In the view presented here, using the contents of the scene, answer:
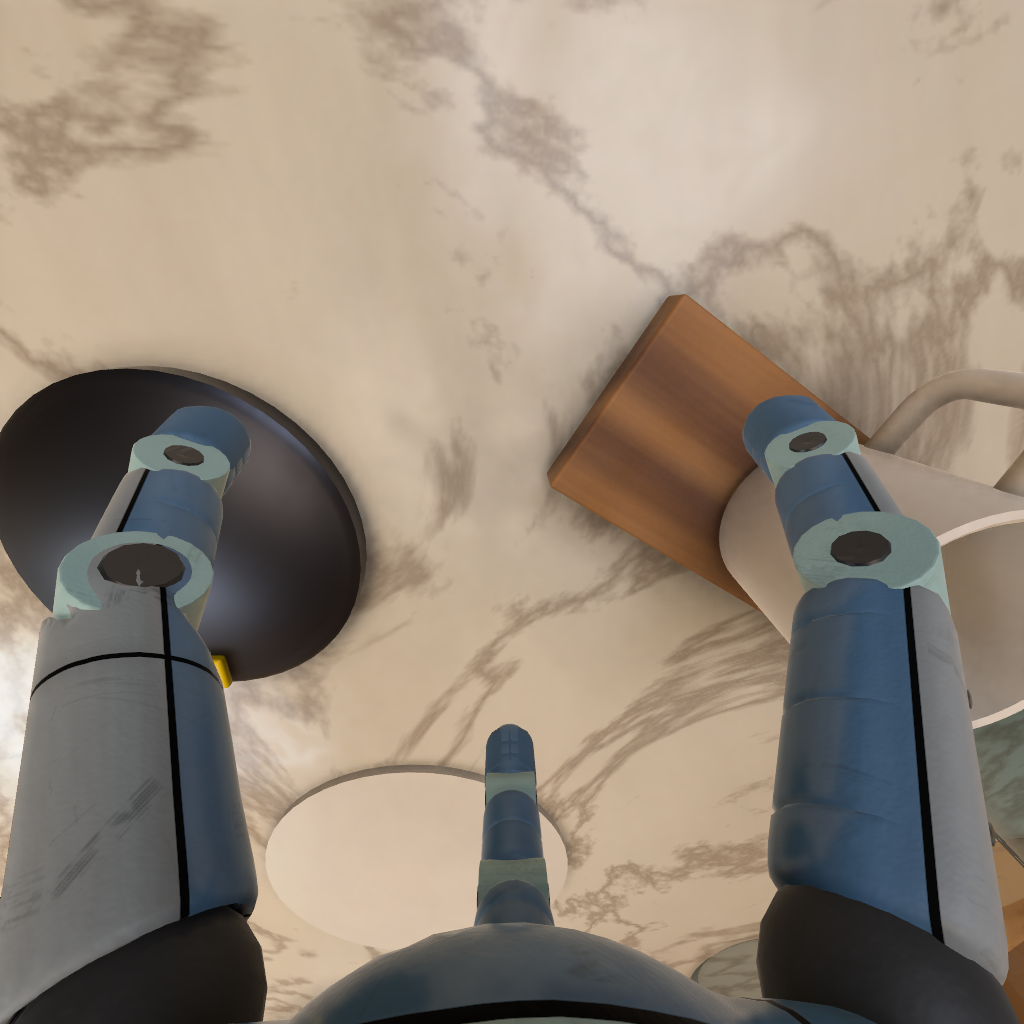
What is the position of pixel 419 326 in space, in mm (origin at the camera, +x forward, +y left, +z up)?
(204, 42, 84)

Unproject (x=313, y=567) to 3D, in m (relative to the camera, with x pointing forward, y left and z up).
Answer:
(0.234, 0.104, -0.029)

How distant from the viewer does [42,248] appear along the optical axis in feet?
0.615

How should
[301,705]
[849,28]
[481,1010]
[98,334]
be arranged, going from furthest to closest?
[301,705] > [98,334] > [849,28] > [481,1010]

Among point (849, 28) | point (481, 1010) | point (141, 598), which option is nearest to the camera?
point (481, 1010)

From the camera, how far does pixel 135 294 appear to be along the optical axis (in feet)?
0.641

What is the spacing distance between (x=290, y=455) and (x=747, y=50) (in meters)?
0.246

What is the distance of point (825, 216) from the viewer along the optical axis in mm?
191

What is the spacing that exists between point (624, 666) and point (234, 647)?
23.3 cm

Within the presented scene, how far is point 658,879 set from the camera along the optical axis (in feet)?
1.261

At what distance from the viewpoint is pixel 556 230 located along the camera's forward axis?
0.190 metres

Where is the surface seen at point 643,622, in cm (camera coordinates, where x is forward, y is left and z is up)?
(27.4, -8.1, -6.8)

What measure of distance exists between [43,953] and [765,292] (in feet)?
0.862

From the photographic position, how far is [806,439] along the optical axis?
93 millimetres

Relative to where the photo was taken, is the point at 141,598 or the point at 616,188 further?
the point at 616,188

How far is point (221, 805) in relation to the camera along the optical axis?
0.160 ft

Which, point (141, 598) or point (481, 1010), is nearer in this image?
point (481, 1010)

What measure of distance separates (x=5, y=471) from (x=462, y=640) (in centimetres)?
23.8

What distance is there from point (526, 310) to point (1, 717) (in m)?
0.415

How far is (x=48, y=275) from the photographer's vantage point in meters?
0.192

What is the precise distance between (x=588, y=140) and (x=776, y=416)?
149 millimetres

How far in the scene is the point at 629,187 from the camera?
185 millimetres

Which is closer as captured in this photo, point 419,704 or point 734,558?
point 734,558
